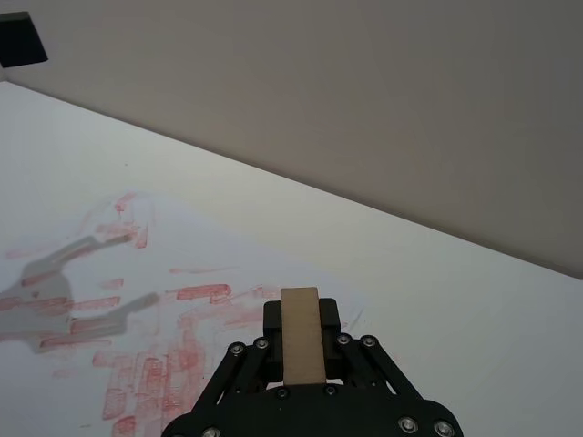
> How far away from the viewer does the stamp @ (301, 338) sit? Tell me briefly.
The camera is 0.148 meters from the stamp @ (301, 338).
> Which is the far one, the surface at (342, 157) or the surface at (398, 411)? Tell me briefly.
The surface at (342, 157), it's more distant.
> The surface at (420, 170) vs the surface at (258, 399): is the first one farther from the camera?
yes
